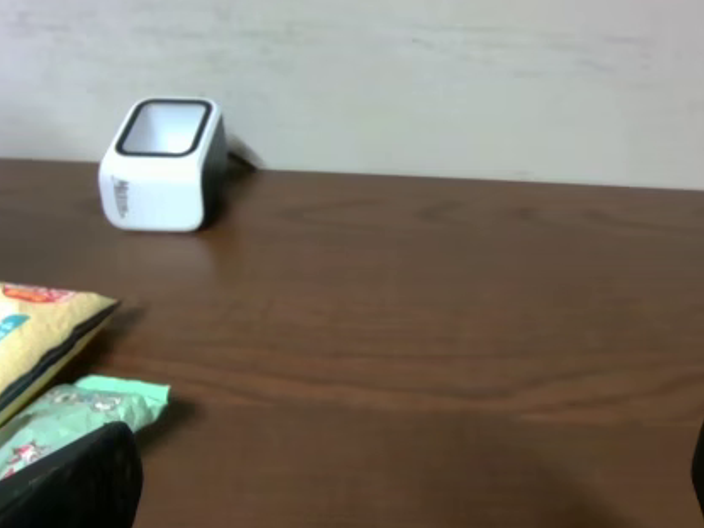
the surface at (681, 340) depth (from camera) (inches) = 13.8
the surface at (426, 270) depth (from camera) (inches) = 16.9
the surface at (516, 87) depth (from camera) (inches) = 20.7
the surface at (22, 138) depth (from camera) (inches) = 24.5
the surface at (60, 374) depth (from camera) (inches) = 13.4
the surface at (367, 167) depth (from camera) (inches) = 23.2
